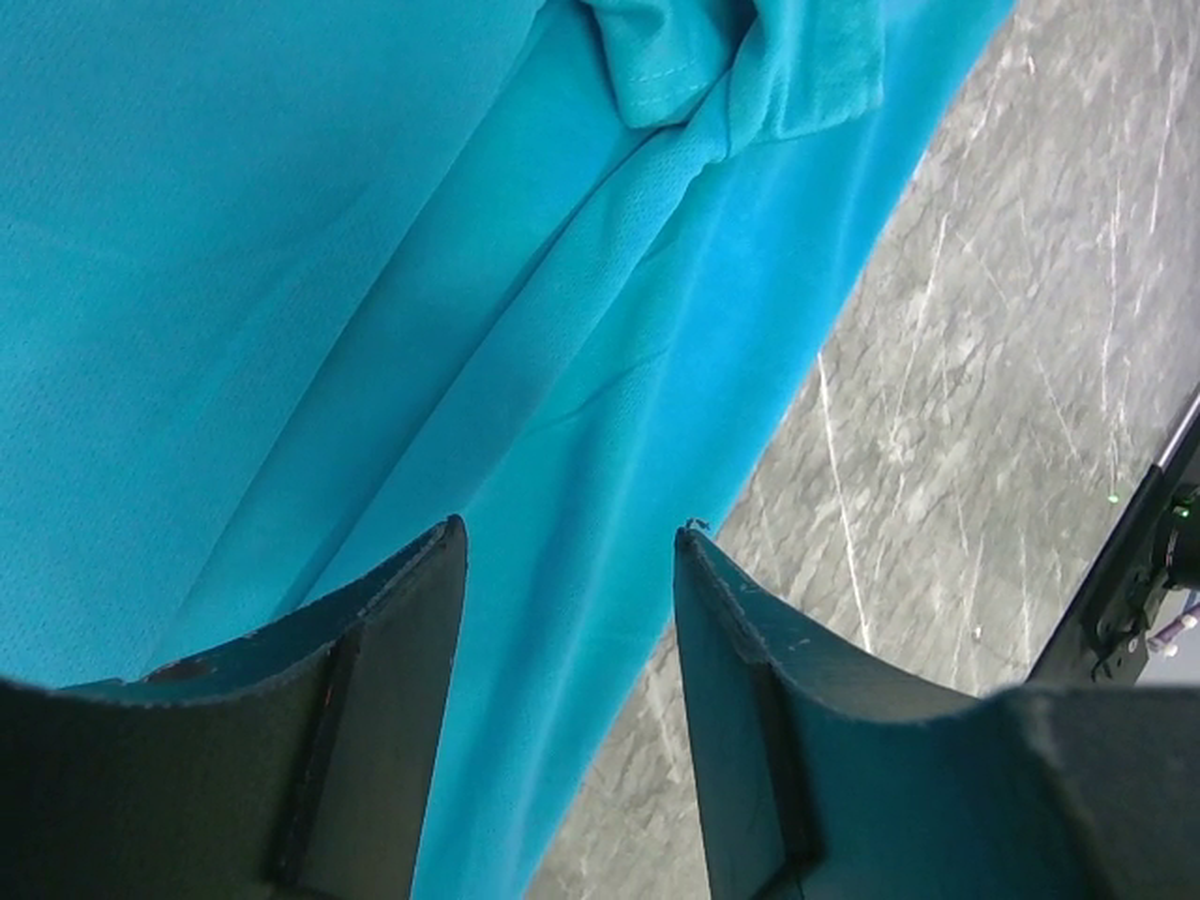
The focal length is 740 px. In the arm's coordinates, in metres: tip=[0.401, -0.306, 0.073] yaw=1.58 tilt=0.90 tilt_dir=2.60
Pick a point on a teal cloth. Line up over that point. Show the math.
Teal cloth: at (360, 270)
Where the gripper would land: (470, 498)
Offset right in the image ≈ -0.026 m
Offset up in the image ≈ 0.055 m
Image right, in the arm's axes = (cos(yaw), sin(yaw)) = (cos(1.58), sin(1.58)) = (-0.009, 1.000)
Image up, in the arm's axes = (-sin(yaw), cos(yaw)) = (-1.000, -0.009)
Move = offset right * image right + offset up * image up = -0.026 * (-0.009, 1.000) + 0.055 * (-1.000, -0.009) = (-0.055, -0.026) m
New position = tip + move = (0.401, -0.306) + (-0.055, -0.026) = (0.346, -0.332) m
Distance to move = sqrt((-0.055)^2 + (-0.026)^2) = 0.061 m
Lined up already (within 0.02 m)? 0.061 >= 0.02, so no
